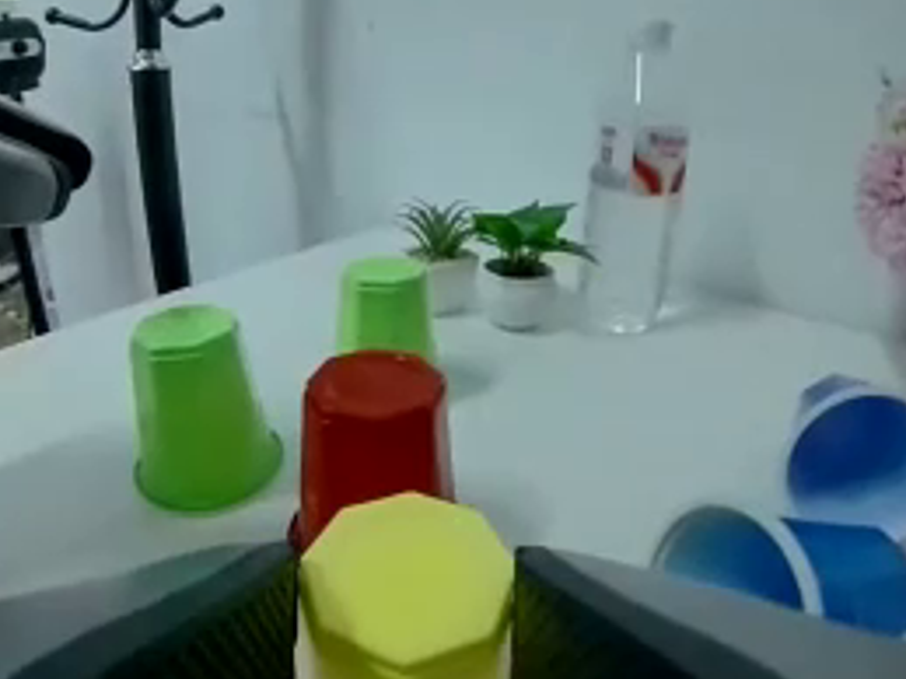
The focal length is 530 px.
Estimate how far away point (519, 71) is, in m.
0.520
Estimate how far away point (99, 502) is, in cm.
21.9
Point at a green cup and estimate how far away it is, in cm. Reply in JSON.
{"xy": [208, 442], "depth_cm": 21.3}
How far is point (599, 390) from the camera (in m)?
0.311
